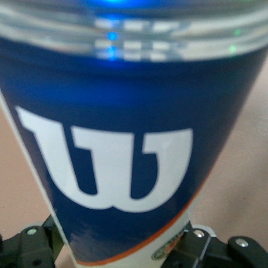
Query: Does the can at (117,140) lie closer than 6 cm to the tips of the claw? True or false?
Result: False.
